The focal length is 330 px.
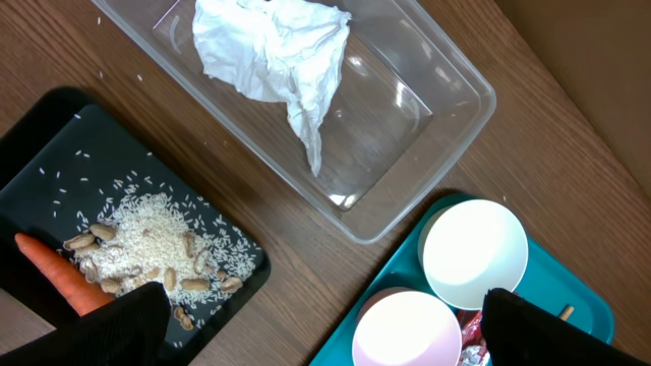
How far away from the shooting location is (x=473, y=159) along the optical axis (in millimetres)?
397

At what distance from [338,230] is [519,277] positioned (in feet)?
0.665

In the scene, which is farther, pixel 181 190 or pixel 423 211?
pixel 423 211

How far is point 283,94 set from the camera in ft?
1.113

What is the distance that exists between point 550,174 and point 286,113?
13.23 inches

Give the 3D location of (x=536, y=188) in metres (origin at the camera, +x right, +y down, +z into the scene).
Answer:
(0.261, 0.005, 0.411)

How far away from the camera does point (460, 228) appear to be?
364 mm

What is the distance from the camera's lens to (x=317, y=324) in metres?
0.387

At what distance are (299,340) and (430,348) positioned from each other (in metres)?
0.150

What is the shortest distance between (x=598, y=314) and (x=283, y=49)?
50.9 cm

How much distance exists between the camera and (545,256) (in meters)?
0.406

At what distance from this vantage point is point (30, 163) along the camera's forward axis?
1.095 ft

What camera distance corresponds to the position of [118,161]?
13.53 inches

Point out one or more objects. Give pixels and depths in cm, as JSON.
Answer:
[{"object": "carrot", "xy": [56, 275], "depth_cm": 32.6}, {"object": "crumpled napkin", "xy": [275, 51], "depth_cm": 33.8}, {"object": "black tray", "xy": [42, 162], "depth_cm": 33.5}]

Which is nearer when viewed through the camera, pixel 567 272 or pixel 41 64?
pixel 41 64

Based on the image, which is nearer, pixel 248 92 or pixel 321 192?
pixel 248 92

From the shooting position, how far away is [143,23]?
0.339 metres

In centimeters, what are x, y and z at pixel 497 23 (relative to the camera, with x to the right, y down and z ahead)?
(20.2, -19.1, 39.0)
